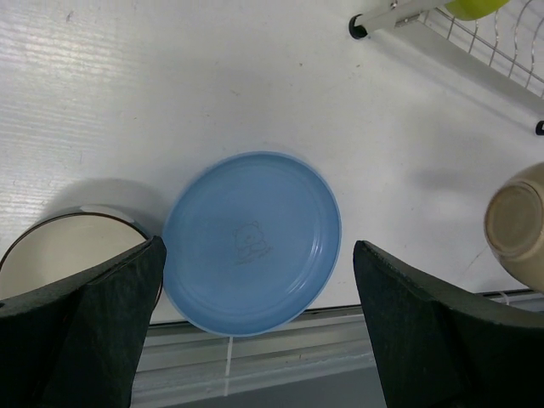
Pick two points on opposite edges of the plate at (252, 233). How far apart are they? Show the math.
True span ≈ 19.7 cm
Edges: (252, 153), (252, 334)
Apparent span = 334 - 153 = 181 px
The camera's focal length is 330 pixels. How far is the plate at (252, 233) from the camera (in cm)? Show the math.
Depth = focal length × true span / apparent span = 330 × 19.7 / 181 = 35.9 cm
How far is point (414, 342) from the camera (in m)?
0.087
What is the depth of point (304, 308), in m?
0.383
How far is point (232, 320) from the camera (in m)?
0.364
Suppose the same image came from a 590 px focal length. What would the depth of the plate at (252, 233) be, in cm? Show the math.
Depth = focal length × true span / apparent span = 590 × 19.7 / 181 = 64.2 cm
